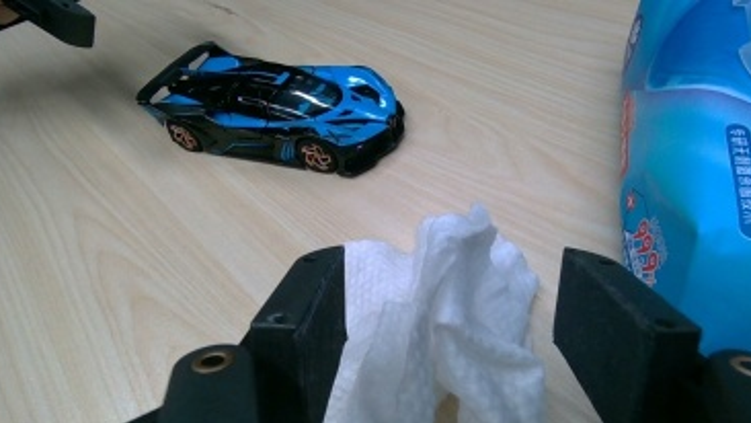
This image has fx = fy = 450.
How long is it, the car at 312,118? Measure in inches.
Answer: 6.1 inches.
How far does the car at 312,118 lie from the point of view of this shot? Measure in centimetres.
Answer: I'd say 23.4 centimetres.
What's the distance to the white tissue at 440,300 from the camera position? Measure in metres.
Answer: Maybe 0.114 metres.
